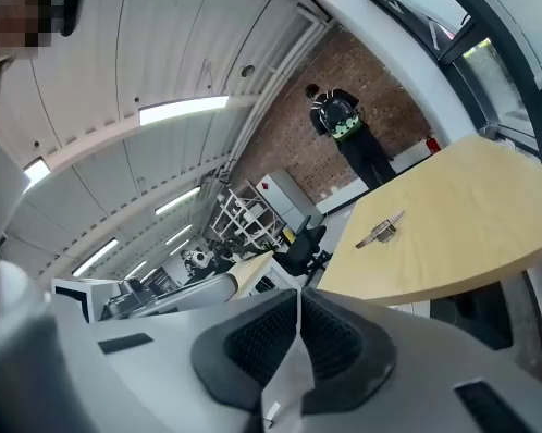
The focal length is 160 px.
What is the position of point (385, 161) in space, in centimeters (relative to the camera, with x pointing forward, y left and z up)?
(146.2, -123.6, 59.8)

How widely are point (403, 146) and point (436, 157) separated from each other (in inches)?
86.11

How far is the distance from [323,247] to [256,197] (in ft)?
8.910

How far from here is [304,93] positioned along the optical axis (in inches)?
95.00

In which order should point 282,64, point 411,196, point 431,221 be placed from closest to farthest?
point 431,221, point 411,196, point 282,64

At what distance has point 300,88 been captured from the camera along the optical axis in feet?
7.869

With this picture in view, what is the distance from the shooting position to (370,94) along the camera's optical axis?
1.799m

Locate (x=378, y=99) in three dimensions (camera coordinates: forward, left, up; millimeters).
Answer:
(1777, -1539, 1752)

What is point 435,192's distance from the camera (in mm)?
324

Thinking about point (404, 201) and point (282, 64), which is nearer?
point (404, 201)

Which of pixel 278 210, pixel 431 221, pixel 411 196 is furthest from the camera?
pixel 278 210

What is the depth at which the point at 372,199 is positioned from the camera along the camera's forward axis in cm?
65.0

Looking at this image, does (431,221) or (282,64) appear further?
(282,64)

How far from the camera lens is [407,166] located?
2004 millimetres

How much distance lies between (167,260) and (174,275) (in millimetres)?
589

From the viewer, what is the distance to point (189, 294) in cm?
14.5

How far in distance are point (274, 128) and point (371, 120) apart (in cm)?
191.6

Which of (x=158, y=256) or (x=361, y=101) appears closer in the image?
(x=361, y=101)

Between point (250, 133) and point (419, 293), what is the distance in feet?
12.628

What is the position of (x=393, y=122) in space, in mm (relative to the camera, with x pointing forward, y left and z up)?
(1822, -1798, 1422)

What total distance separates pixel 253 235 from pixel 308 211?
2.084 m

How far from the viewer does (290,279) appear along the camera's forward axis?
3.783ft

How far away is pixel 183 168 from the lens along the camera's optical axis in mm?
3505
